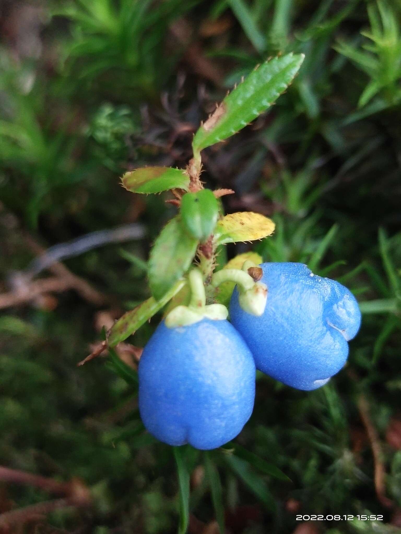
Distance of the yellowing leaf at pixel (x=243, y=227) from the lens (centimeters)? Roughly is fine. Return JSON. Answer: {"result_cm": 6}
I need the width of the round blue fruit at pixel (x=299, y=326). Measure in centimeters. Roughly is fine. Return JSON. Answer: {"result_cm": 1}
What's the camera's distance to the green leaf at pixel (x=248, y=100) (centimeters)? Roughly is fine. Return JSON. Answer: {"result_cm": 5}
Next, the distance between the yellowing leaf at pixel (x=243, y=227) and the pale green sepal at pixel (x=194, y=315). Measure in centimeters. Roughly is fine. Return JSON. Answer: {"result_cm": 1}
Depth reading at the round blue fruit at pixel (x=299, y=326) (centimeters)? Roughly is fine. Return JSON. Answer: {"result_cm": 5}
